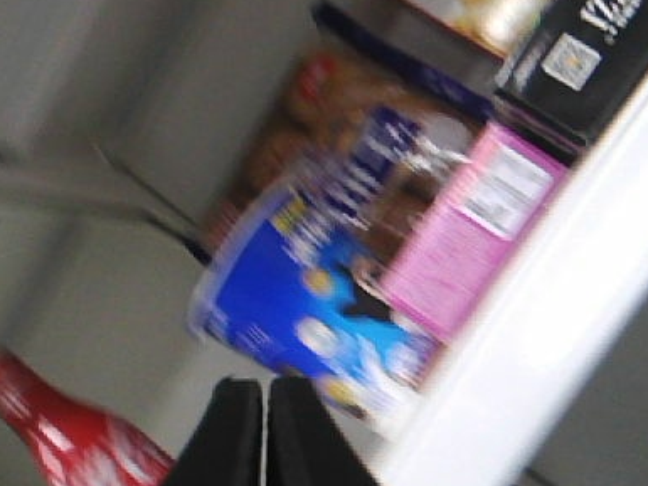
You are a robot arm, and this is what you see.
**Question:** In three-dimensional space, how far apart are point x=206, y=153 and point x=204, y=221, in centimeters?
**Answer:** The distance is about 5.7 centimetres.

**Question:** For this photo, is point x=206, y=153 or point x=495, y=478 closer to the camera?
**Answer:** Point x=495, y=478 sits closer.

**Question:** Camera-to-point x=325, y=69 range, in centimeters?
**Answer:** Around 58.5 centimetres.

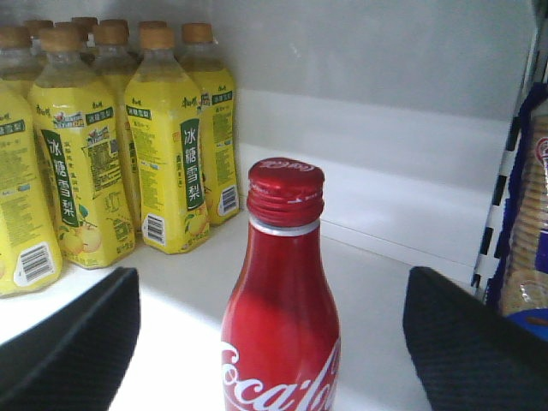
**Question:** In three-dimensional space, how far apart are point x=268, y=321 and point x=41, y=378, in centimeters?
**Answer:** The distance is about 10.0 centimetres.

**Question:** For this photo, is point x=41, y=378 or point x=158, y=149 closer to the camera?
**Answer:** Point x=41, y=378 sits closer.

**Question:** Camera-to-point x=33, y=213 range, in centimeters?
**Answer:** Around 36.5 centimetres.

